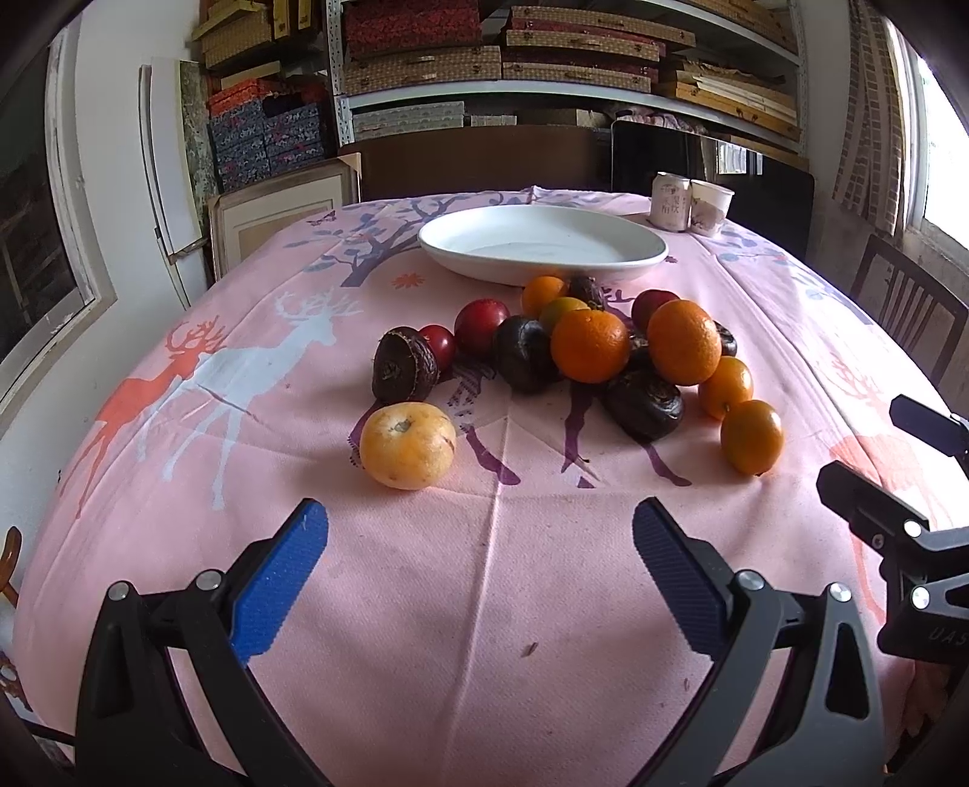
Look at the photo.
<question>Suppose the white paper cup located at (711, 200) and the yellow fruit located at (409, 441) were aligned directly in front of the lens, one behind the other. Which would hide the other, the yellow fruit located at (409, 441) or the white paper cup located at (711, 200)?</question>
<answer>the yellow fruit</answer>
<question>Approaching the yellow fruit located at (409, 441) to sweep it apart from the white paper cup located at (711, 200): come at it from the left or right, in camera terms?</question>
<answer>right</answer>
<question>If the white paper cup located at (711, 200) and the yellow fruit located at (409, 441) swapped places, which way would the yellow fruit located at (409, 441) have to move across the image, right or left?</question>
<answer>right</answer>
